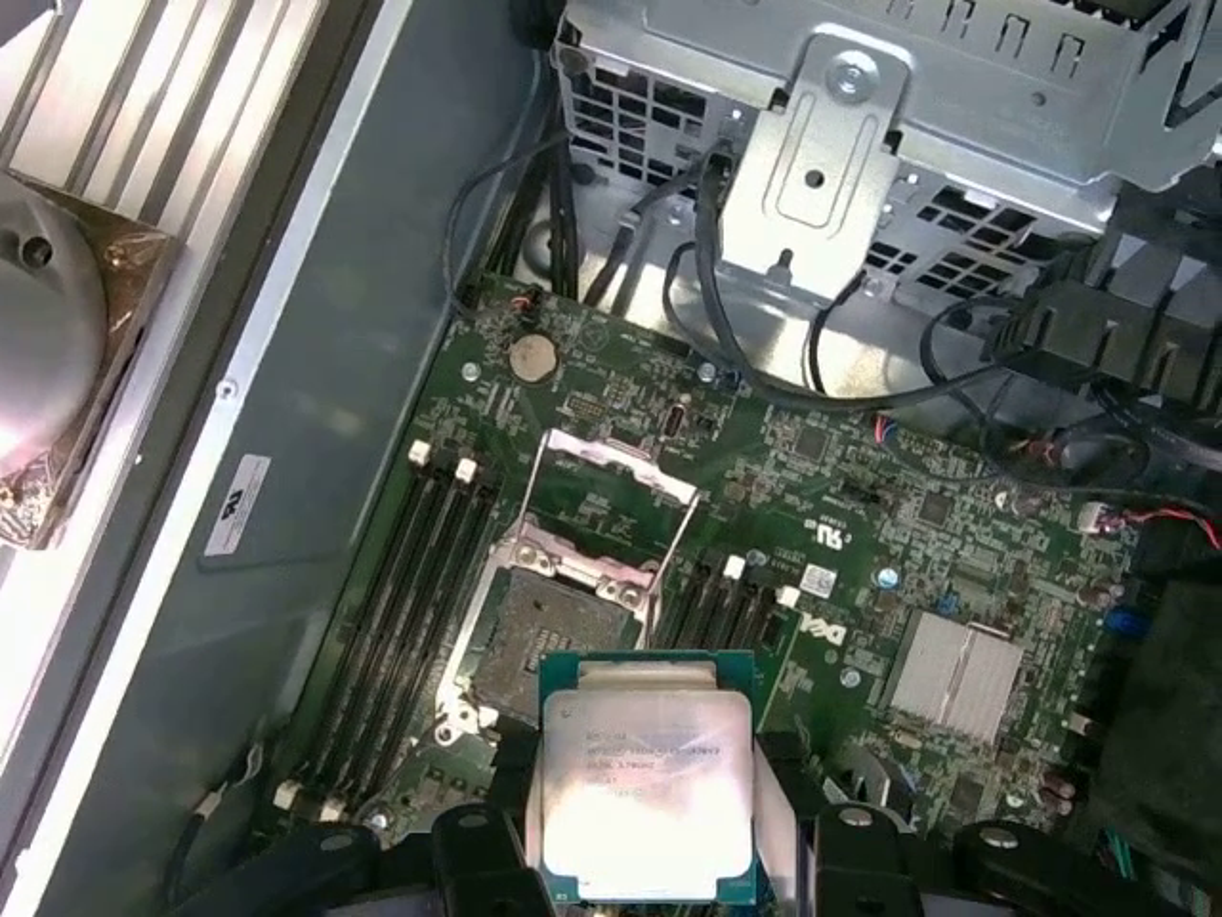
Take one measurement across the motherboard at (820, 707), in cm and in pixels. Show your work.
Real span: about 31.3 cm
Opposite edges: (365, 535), (1072, 803)
Span in pixels = sqrt((1072 - 365)^2 + (803 - 535)^2) = 756 px
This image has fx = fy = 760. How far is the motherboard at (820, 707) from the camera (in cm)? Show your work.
Distance from the camera = focal length * real span / span in pixels = 760 * 31.3 / 756 = 31.5 cm
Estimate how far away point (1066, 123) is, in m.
0.245
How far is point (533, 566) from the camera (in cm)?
31.4
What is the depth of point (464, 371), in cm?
32.5
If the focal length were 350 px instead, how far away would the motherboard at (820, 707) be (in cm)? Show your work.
Distance from the camera = focal length * real span / span in pixels = 350 * 31.3 / 756 = 14.5 cm
